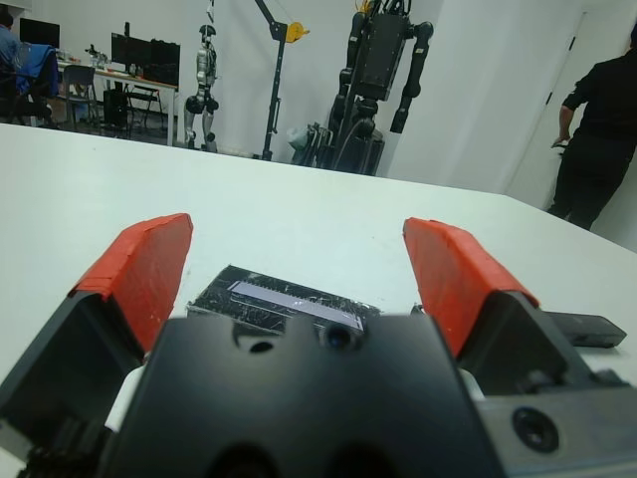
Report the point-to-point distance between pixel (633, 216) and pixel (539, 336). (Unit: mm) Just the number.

2199

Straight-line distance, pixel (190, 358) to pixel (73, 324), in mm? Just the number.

35

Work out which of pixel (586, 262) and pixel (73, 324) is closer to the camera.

pixel (73, 324)

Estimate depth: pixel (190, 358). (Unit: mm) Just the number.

52

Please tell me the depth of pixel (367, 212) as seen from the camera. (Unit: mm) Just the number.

444

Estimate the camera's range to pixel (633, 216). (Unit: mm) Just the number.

1486

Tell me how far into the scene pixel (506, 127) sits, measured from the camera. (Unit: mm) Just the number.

2031

